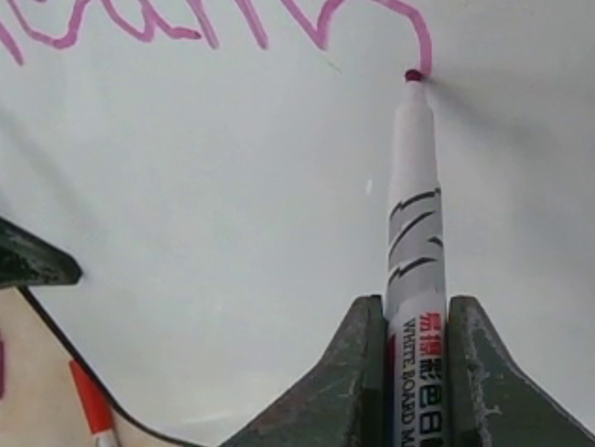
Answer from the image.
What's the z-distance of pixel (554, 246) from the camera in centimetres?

19.3 centimeters.

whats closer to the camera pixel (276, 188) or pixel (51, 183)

Pixel (276, 188).

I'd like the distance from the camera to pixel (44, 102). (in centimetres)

24.1 centimeters.

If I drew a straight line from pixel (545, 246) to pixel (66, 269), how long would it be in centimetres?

18.3 centimeters.

